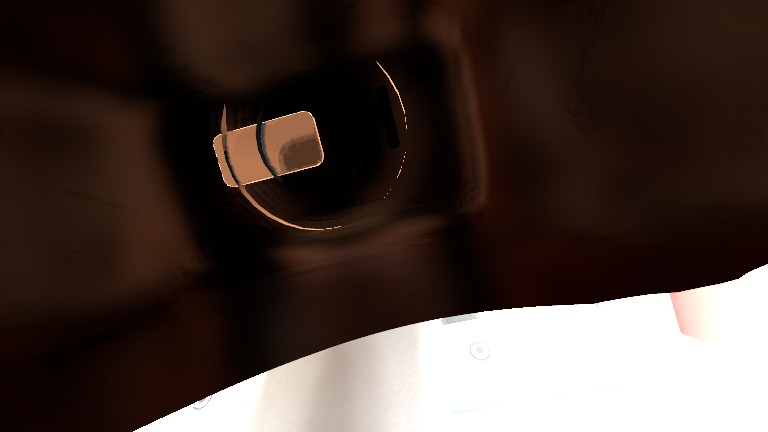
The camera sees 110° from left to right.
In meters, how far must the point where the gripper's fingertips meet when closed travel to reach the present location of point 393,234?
0.103

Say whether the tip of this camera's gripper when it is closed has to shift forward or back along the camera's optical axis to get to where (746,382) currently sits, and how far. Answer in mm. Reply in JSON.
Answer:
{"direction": "forward", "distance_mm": 49}

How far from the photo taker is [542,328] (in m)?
0.064

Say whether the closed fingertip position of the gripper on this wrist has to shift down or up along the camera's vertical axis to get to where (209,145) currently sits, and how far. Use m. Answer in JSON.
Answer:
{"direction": "up", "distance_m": 0.026}

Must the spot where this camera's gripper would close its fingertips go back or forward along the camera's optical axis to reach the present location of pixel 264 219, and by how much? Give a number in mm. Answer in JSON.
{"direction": "back", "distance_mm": 96}

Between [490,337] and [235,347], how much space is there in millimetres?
60

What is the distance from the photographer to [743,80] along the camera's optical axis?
13 mm

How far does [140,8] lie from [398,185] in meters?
0.047

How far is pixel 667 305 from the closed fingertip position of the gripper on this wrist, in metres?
0.219

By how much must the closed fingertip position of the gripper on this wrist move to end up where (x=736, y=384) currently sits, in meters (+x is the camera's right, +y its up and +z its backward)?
(0.271, -0.120, -0.050)

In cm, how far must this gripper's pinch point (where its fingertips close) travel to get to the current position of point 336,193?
9.9

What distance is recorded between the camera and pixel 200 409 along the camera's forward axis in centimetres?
6.8

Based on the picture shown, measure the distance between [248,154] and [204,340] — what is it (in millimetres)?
45

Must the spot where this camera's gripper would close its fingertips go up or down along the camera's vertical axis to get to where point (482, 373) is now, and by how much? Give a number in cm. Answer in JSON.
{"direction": "down", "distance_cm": 2.4}

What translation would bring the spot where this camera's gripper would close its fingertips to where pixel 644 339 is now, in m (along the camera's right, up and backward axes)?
(0.192, -0.081, -0.042)

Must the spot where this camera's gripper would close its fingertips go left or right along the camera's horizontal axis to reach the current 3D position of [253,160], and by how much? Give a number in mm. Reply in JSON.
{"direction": "left", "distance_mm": 30}

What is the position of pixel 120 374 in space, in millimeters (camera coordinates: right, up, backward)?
(-21, -13, -22)

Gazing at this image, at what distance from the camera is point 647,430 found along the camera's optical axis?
0.044 m

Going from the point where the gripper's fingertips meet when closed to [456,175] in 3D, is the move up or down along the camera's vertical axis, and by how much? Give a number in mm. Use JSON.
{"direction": "up", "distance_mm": 19}

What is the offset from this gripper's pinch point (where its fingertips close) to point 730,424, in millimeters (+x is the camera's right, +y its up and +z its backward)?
(266, -150, -50)
